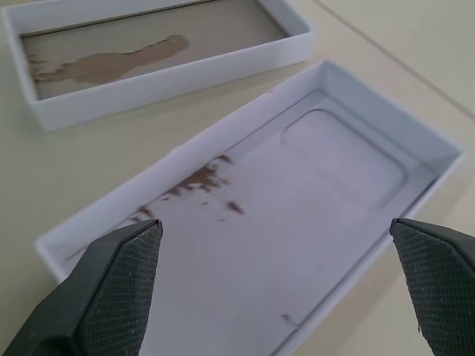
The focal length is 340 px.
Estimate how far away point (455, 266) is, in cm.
7.1
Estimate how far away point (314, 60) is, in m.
0.258
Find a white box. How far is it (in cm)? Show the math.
Position in the image: (278, 223)
Opposite edges: (199, 134), (329, 311)
Apparent size = √((329 - 199)² + (311 - 134)²) = 220 px
Real size ≈ 10.8 cm
Distance from the camera = focal length × real size / apparent size = 340 × 10.8 / 220 = 16.7 cm
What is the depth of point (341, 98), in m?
0.226
